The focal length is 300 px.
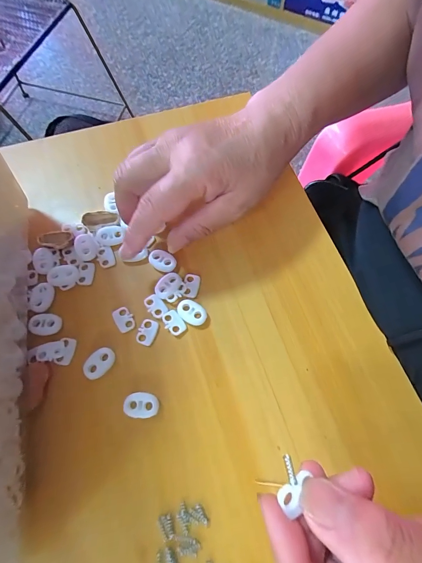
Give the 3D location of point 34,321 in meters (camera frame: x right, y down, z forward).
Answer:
(-0.125, 0.029, 0.212)

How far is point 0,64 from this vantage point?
2.286 ft

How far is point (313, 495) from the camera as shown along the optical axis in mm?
118

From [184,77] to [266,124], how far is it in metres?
1.166

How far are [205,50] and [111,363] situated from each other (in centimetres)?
140.3

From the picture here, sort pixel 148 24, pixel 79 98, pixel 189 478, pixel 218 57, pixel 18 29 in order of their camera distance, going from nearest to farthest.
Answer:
1. pixel 189 478
2. pixel 18 29
3. pixel 79 98
4. pixel 218 57
5. pixel 148 24

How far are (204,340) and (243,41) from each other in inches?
56.73

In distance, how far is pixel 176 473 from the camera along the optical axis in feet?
0.594

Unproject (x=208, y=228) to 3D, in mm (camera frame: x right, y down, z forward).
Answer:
(-2, -38, 212)

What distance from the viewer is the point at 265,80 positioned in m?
1.150

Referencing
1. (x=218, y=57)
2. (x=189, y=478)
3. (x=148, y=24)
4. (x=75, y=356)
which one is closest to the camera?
(x=189, y=478)

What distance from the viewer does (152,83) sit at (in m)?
1.137

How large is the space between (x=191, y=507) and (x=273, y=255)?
6.96 inches

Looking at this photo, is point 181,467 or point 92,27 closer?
point 181,467

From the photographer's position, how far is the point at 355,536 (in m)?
0.106

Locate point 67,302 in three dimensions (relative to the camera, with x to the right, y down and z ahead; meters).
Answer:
(-0.107, 0.015, 0.222)

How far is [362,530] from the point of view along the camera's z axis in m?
0.106

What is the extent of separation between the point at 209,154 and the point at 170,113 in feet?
0.514

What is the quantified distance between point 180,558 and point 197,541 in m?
0.012

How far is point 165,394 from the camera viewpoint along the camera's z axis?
199 millimetres

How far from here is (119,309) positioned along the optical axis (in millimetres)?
221

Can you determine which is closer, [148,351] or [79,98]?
[148,351]

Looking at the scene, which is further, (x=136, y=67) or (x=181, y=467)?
(x=136, y=67)
